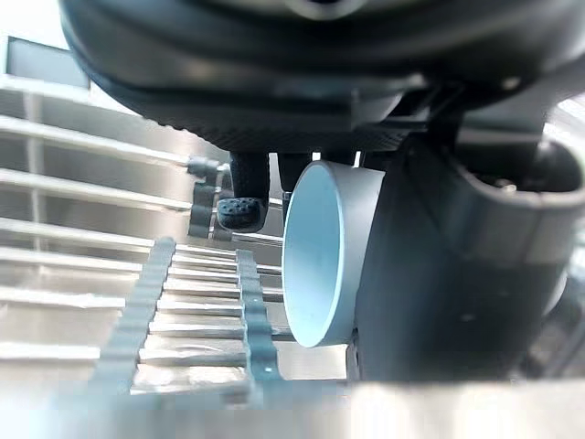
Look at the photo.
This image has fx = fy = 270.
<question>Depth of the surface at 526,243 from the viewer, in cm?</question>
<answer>Approx. 4.1 cm.</answer>
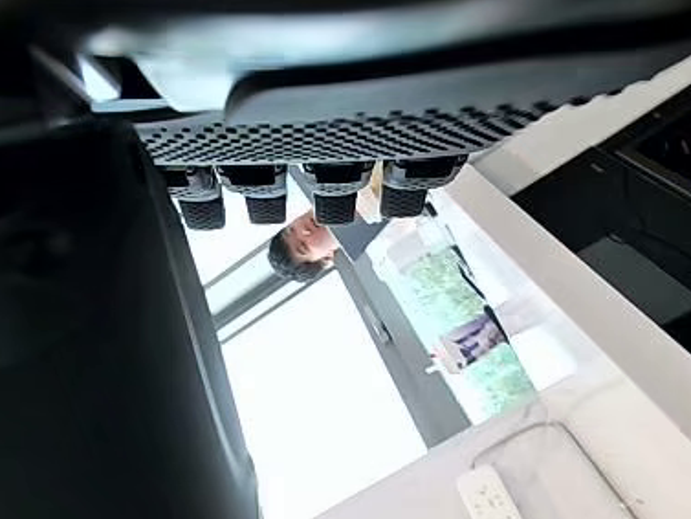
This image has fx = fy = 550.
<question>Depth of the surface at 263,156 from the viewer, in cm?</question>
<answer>Approx. 9.8 cm.</answer>
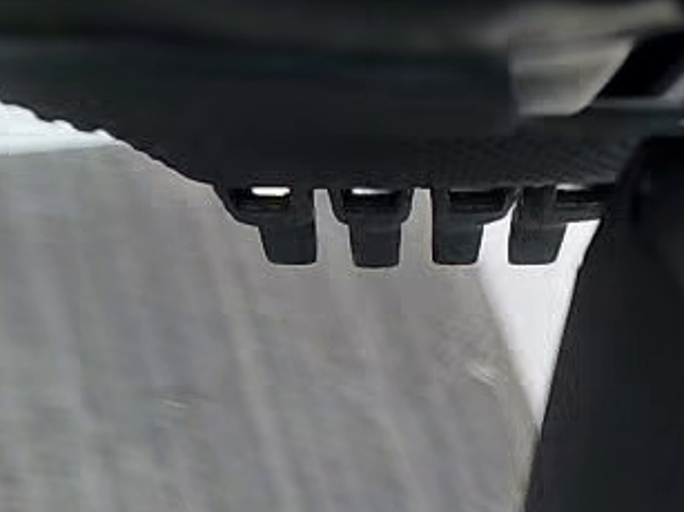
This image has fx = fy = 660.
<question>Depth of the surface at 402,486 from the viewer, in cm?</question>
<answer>Approx. 57.7 cm.</answer>
